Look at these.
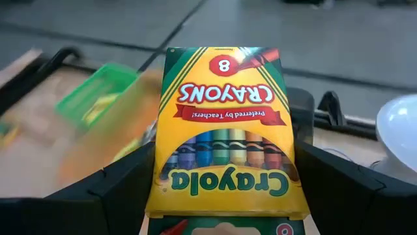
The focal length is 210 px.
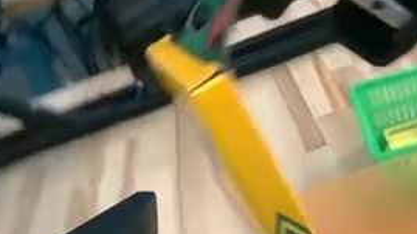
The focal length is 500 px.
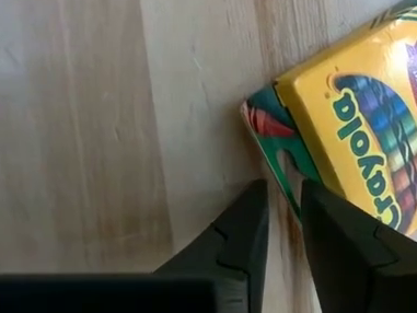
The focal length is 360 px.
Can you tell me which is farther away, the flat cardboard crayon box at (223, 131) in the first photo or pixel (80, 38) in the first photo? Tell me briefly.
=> It's pixel (80, 38) in the first photo.
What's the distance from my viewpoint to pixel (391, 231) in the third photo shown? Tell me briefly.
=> About 7.1 cm from the camera.
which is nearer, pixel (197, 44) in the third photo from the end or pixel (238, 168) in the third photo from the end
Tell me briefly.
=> Closer: pixel (238, 168) in the third photo from the end
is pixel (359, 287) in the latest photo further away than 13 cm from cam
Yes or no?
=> no
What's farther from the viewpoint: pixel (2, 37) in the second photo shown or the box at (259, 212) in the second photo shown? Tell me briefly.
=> Pixel (2, 37) in the second photo shown is the farther one.
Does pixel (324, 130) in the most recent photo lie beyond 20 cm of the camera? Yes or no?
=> no
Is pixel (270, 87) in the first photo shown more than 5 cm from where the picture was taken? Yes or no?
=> yes
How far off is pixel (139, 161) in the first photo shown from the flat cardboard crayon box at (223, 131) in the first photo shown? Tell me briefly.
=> Looks like 4.0 cm.
